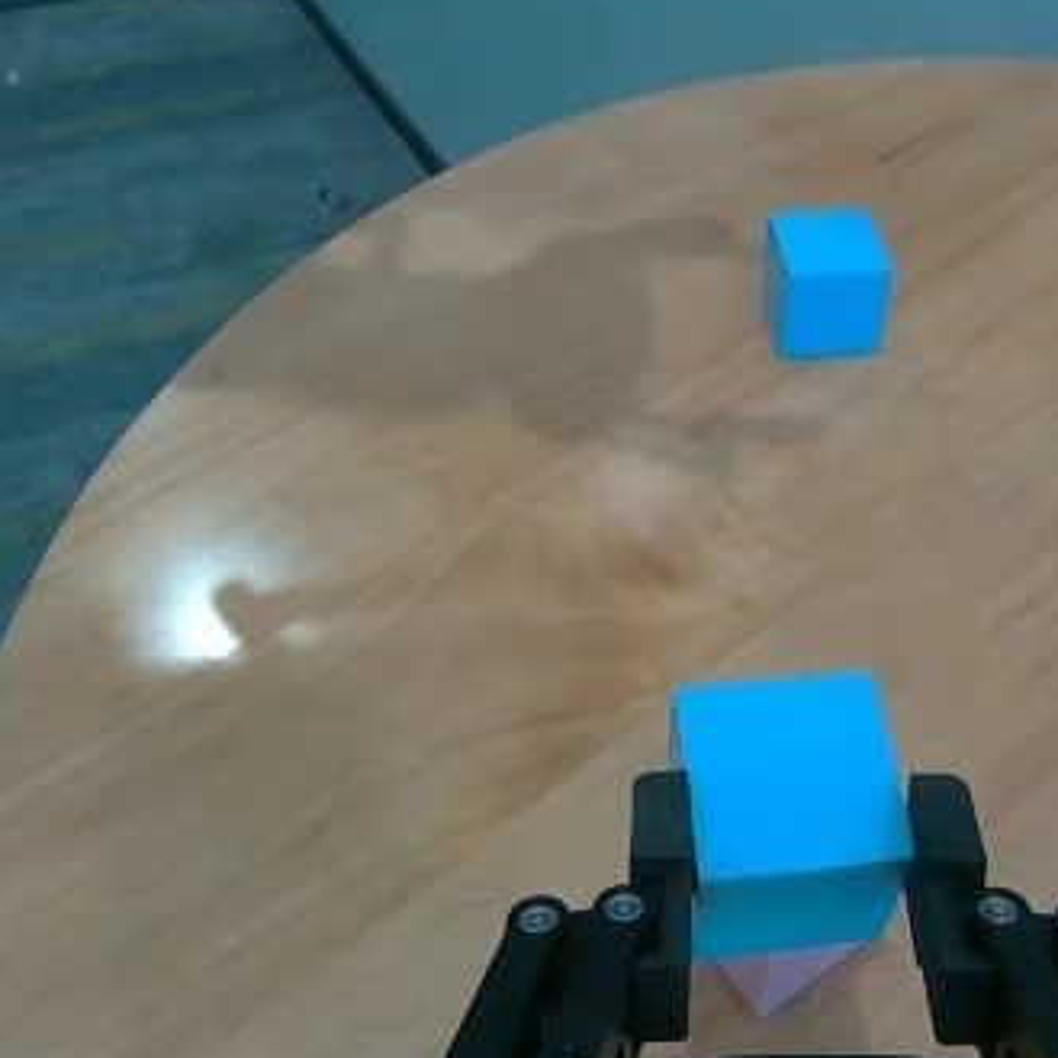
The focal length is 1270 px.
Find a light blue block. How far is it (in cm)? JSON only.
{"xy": [799, 815], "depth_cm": 17.1}
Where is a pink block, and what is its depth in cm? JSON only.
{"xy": [770, 982], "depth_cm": 23.1}
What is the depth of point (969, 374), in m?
0.370
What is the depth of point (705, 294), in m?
0.389
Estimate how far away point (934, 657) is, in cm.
29.5
